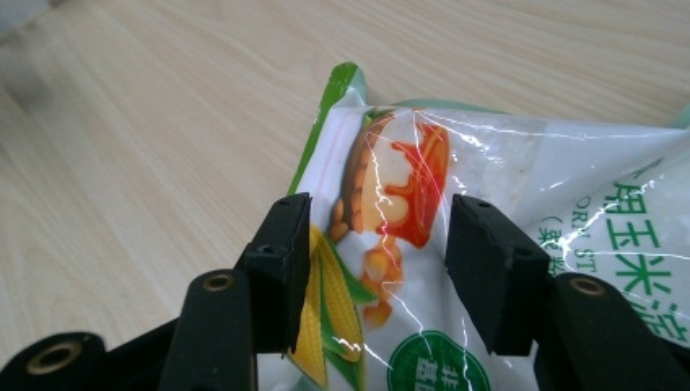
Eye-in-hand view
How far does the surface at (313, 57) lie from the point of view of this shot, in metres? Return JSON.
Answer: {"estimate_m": 0.207}
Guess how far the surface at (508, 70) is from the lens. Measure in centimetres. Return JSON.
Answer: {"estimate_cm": 18.1}
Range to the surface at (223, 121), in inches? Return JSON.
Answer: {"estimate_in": 7.7}
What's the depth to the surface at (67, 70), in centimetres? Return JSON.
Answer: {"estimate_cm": 24.1}
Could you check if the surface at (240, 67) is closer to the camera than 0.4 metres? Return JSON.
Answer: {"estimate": true}
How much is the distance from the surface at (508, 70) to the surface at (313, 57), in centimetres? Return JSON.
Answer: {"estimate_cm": 10.7}
